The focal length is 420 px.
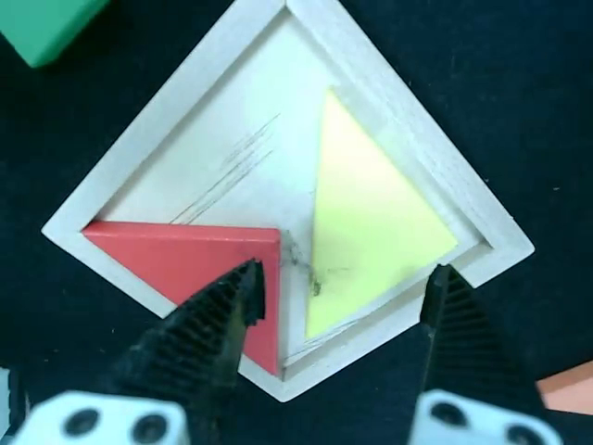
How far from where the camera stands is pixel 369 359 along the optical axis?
0.616 ft

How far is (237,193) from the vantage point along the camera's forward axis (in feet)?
0.483

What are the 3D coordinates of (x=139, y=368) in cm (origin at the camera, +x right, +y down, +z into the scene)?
(-3.1, 3.1, 8.7)

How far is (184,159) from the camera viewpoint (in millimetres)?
141

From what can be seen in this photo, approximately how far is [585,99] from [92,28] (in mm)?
150

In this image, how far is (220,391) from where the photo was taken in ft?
0.301

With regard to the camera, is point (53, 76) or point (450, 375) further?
point (53, 76)

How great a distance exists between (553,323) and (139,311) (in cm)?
17.2

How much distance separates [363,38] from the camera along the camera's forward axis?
0.120 metres

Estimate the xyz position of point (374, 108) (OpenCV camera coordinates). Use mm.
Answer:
(26, -33, 131)

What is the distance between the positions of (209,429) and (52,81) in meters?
0.112

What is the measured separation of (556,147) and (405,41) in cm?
6.2

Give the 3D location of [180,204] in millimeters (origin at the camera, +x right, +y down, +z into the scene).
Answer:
(-40, -4, 150)

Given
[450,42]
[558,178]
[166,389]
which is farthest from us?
[558,178]

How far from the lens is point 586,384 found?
0.578ft

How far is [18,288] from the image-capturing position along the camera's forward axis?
6.76 inches

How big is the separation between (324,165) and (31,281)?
12.7 cm

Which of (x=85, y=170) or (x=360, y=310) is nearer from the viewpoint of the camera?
(x=85, y=170)

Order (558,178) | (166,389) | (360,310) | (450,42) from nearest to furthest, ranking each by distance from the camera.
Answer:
(166,389), (450,42), (558,178), (360,310)

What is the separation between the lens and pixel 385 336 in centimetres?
17.3

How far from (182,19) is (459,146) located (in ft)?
0.308

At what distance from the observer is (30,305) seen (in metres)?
0.176

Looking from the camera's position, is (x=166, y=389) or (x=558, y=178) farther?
(x=558, y=178)
